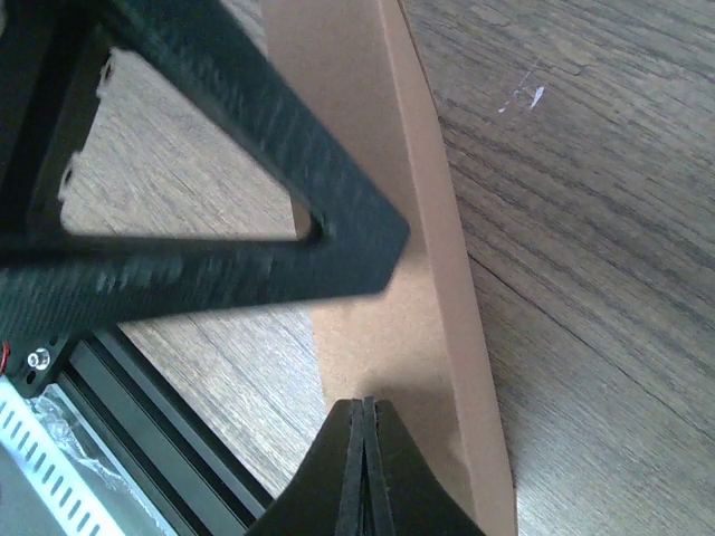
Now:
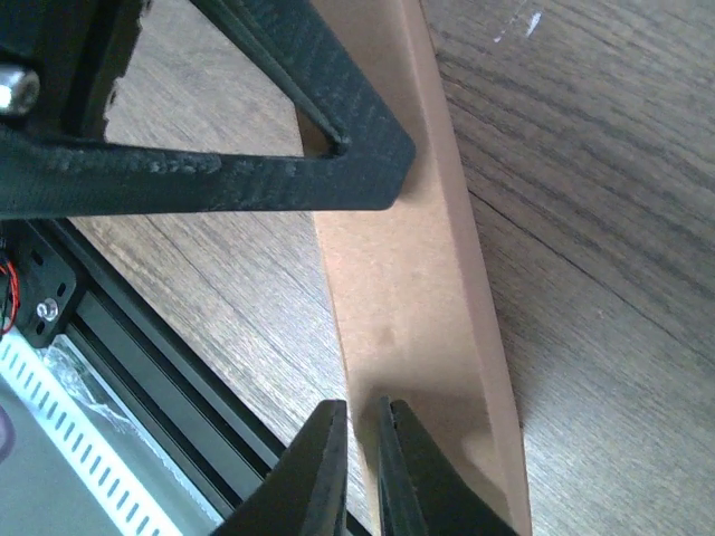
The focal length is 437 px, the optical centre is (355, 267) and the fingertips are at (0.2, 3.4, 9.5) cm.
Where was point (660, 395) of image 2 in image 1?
[666, 474]
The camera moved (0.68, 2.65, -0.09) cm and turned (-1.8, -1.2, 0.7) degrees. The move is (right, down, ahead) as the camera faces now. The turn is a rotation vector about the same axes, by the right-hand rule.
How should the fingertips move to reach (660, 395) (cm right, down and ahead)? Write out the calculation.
In image 1: (666, 474)
Lens distortion: small
With the camera's turn undone = (666, 474) rotated by (1.8, 1.2, -0.7) degrees = (678, 457)
Shift in y = 457 - 395 = 62 px
Pixels from centre = 457 - 267 = 190 px
Depth = (focal length · move down - pixels from centre · move ahead) / shift = (437 · 2.65 - 190 · (-0.09)) / 62 = (1158.05 - (-17.1)) / 62 = 1175.15 / 62 = 19.0 cm
Right of the camera ≈ 13.5 cm
Down from the camera ≈ 5.6 cm
From the fingertips = (right, down, depth) - fingertips = (13.5, 5.6, 19.0) - (0.2, 3.4, 9.5) = (13.3, 2.2, 9.5) cm
Between the fingers? no
